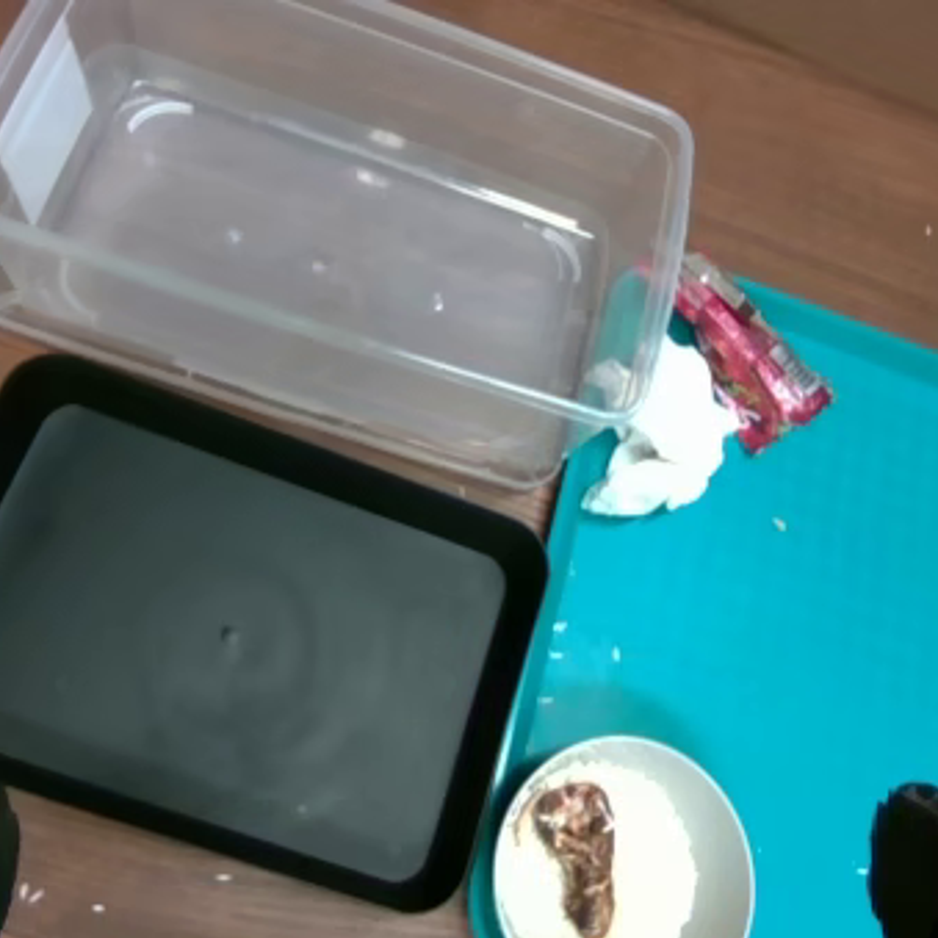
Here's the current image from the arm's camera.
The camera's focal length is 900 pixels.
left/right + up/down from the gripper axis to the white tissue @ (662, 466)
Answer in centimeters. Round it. Shift 11 centimeters right and 12 centimeters down.
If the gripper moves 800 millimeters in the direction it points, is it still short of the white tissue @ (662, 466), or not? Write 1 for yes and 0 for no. 0
